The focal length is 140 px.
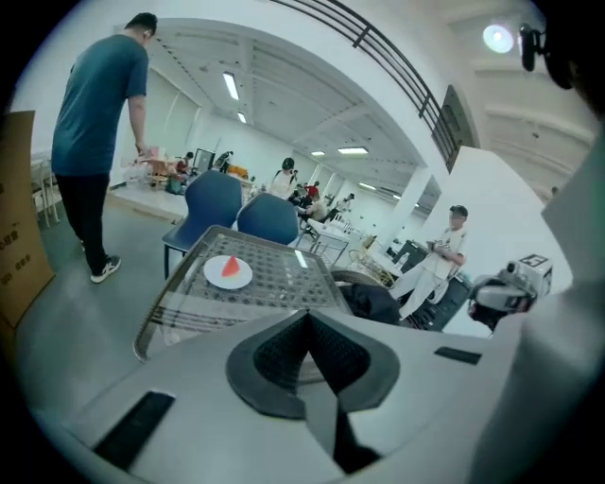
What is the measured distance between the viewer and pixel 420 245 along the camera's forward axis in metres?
2.117

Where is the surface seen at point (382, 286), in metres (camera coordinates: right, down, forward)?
(0.508, 0.306, 0.839)

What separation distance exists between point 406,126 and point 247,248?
2.589m

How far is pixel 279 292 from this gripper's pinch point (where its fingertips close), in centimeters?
41.6

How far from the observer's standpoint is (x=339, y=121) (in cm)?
252.7

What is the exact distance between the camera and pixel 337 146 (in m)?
4.205

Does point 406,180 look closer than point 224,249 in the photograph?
No

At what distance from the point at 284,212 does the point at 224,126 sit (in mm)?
6466

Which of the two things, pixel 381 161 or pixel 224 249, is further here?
pixel 381 161

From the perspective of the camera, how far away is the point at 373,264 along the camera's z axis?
1.506m

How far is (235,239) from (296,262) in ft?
1.047

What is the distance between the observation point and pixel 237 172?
5567mm

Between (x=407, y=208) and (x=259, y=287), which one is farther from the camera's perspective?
(x=407, y=208)

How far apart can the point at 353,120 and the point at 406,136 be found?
128.0 cm

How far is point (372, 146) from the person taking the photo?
3.054 metres

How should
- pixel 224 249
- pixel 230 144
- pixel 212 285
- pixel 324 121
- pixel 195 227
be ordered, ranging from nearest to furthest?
1. pixel 212 285
2. pixel 224 249
3. pixel 195 227
4. pixel 324 121
5. pixel 230 144

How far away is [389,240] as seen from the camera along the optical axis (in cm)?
257.8

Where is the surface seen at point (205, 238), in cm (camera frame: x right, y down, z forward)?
(-42.4, -0.5, 54.4)

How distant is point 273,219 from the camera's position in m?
1.018

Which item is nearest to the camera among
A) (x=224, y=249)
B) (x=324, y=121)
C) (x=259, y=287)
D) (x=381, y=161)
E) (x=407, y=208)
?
(x=259, y=287)

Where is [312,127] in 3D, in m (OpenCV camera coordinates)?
(0.238, -3.329, 3.567)

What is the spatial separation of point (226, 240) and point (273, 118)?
17.432 ft

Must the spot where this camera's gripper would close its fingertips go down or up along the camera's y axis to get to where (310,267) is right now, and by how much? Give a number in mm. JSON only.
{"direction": "down", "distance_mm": 88}

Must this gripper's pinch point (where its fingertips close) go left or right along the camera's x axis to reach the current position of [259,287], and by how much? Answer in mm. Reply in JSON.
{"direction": "left", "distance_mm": 163}

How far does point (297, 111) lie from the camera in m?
2.903

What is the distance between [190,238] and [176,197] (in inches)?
111.32

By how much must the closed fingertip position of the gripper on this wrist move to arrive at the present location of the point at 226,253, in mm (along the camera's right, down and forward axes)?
(-326, 3, 430)
